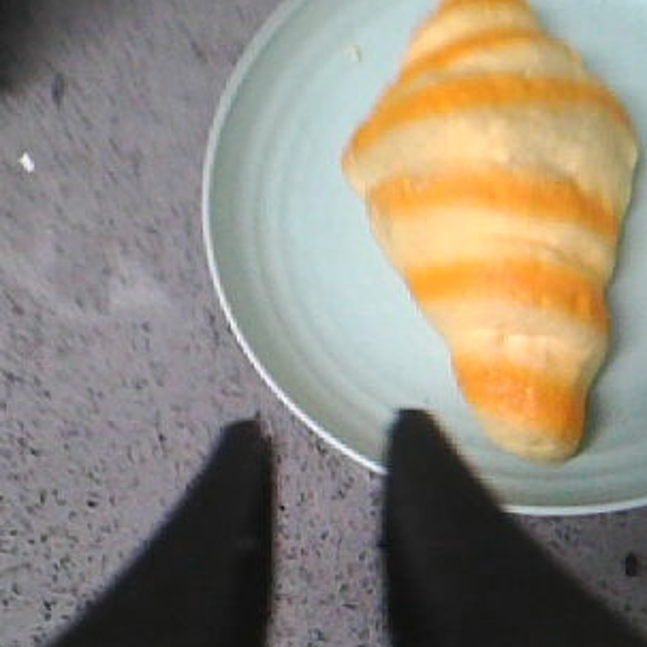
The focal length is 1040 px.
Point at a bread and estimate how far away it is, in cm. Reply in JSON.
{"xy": [492, 159], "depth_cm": 28.2}
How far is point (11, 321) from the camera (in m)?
0.34
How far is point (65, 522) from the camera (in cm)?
31.3
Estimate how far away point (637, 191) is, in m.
0.32
